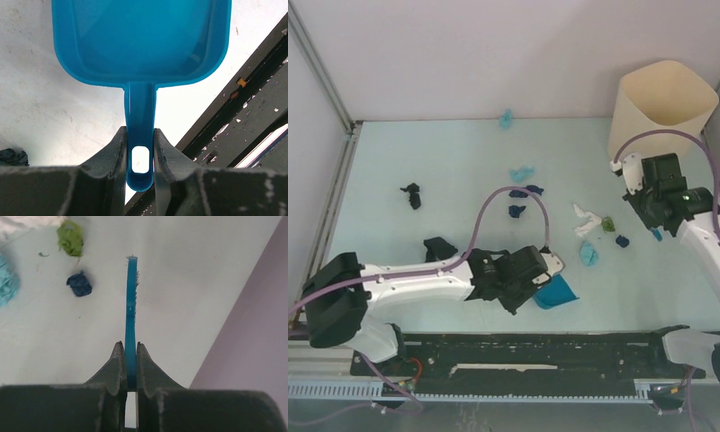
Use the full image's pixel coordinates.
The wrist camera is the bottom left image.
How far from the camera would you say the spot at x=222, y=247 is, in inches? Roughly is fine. 14 inches from the camera.
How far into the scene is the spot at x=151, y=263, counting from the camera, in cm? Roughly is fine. Somewhere near 31 centimetres.
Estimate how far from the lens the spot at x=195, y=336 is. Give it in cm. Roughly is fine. Its depth is about 40 centimetres.
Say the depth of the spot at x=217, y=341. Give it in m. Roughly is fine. Roughly 0.43 metres.
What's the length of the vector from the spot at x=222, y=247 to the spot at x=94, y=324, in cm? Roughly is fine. Around 27 centimetres, point to point.
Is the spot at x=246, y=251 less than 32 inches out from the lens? yep
